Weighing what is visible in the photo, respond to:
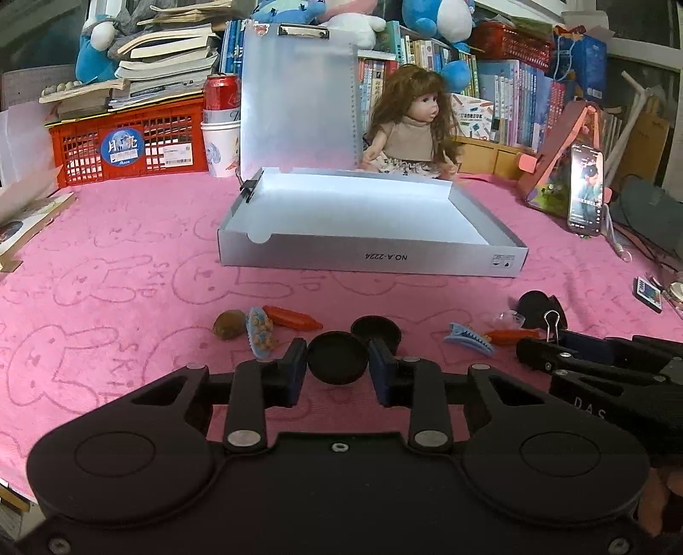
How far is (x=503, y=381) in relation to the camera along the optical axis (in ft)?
0.27

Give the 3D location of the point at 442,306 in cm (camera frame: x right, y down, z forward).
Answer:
(8.5, 3.1, 25.5)

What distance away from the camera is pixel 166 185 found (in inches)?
18.65

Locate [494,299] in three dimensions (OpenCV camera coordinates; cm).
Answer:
(14.2, 2.8, 26.9)

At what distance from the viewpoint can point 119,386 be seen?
0.15m

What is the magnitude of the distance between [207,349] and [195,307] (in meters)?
0.05

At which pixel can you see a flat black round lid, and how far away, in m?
[337,357], 0.167 m

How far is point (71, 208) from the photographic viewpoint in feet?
1.24

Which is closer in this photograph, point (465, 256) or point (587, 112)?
point (465, 256)

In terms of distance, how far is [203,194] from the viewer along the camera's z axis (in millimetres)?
436

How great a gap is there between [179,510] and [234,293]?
219 millimetres

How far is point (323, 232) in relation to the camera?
0.34m

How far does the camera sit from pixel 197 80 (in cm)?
45.5

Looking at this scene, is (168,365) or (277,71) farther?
(277,71)

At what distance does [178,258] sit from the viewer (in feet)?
0.93

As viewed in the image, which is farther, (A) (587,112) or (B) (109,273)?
(A) (587,112)

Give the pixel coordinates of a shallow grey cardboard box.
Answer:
(372, 256)

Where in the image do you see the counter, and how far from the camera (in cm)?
(127, 265), 26.4 cm

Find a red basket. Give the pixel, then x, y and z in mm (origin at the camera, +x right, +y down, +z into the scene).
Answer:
(127, 145), at (-421, -244, 496)

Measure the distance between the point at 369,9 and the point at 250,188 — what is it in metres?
0.55

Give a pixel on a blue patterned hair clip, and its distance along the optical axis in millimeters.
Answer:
[260, 331], 196 millimeters

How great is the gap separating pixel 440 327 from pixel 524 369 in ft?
0.24
